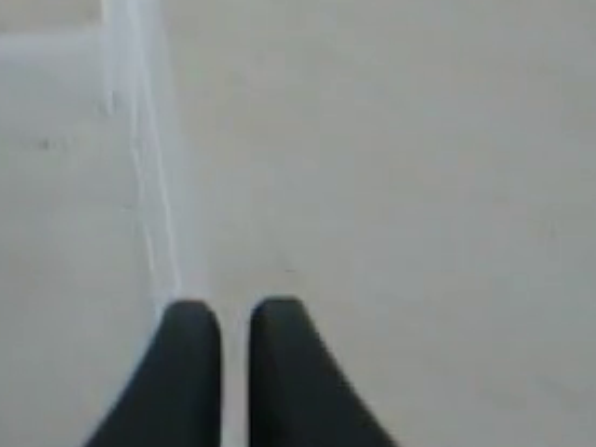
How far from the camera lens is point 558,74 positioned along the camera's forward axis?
47.0 cm

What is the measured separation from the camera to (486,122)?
0.449 m

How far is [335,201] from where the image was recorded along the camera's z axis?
0.417 m

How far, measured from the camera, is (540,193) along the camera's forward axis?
0.435 metres

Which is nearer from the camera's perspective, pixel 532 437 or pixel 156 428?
pixel 156 428

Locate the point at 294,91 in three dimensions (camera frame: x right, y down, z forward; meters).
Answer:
(-0.001, -0.055, 0.442)

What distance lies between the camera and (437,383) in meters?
0.386

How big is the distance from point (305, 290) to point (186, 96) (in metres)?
0.097

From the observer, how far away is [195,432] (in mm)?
90

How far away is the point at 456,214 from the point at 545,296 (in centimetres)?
4.4

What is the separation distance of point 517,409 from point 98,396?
5.69 inches

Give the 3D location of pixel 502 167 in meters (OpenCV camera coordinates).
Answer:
(0.083, -0.023, 0.439)

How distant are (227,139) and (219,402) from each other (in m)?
0.333

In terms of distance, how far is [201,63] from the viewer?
0.442 m

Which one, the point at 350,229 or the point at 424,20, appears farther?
the point at 424,20

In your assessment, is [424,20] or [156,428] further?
[424,20]

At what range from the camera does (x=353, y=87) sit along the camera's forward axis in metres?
0.448

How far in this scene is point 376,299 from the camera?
15.71 inches

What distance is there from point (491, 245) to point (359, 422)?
334mm

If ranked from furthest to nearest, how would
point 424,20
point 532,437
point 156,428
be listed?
point 424,20 → point 532,437 → point 156,428

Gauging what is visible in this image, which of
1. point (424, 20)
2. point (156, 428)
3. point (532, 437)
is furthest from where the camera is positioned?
point (424, 20)

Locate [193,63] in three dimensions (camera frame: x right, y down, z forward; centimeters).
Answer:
(-4.4, -6.7, 44.1)

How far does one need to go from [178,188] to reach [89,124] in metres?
0.046
